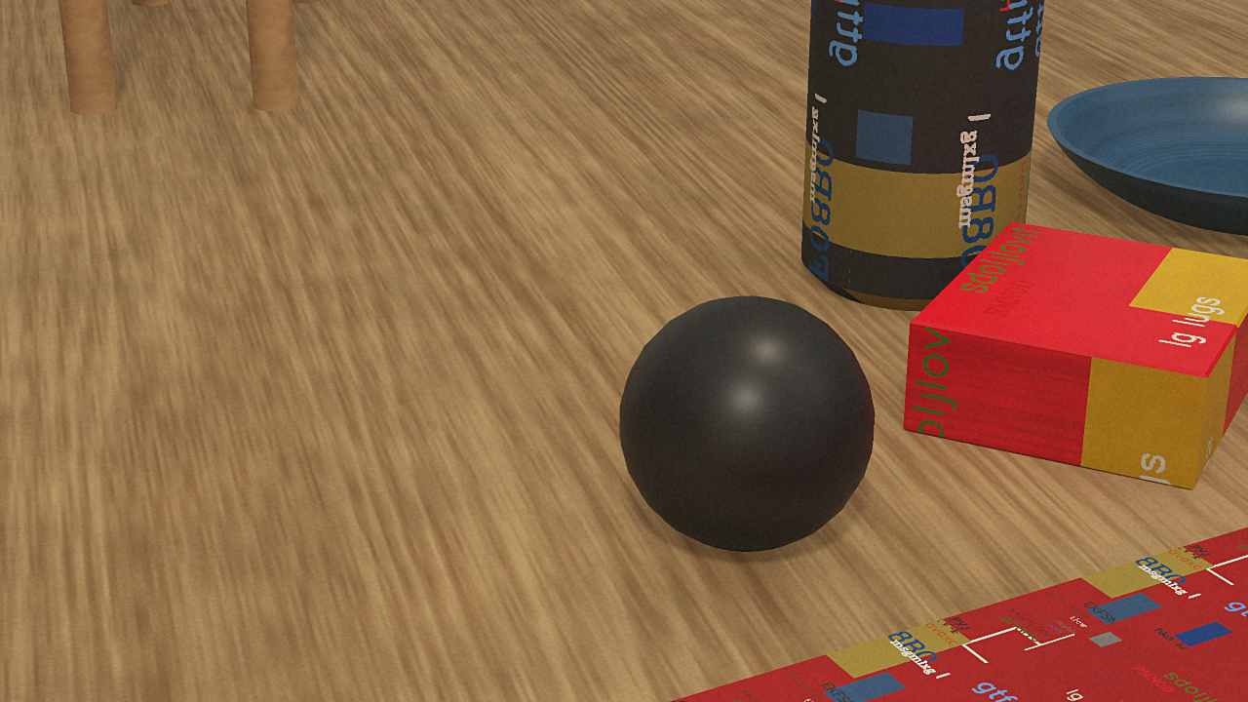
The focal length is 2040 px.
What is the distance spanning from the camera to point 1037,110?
2.546 ft

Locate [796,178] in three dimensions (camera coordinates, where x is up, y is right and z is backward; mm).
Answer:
(59, 59, -700)

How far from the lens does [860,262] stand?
1.915 ft

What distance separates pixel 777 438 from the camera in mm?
426

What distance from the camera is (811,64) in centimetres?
58.4

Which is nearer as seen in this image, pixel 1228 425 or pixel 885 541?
pixel 885 541

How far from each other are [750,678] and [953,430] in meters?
0.137

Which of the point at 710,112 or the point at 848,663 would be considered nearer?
the point at 848,663

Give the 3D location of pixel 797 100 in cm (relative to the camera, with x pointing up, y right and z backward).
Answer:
(9.7, 6.7, -78.7)

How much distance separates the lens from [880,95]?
56.2cm

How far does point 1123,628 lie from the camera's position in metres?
0.411

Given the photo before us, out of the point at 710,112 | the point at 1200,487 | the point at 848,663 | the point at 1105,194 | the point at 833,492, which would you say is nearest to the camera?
the point at 848,663

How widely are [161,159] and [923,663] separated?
410 millimetres

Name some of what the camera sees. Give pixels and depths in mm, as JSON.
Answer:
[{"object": "box", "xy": [1084, 354], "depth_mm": 486}]

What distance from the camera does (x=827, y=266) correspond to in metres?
0.593

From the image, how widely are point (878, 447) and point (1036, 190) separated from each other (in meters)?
0.212

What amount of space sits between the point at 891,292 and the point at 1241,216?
4.67 inches

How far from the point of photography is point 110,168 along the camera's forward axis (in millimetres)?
709
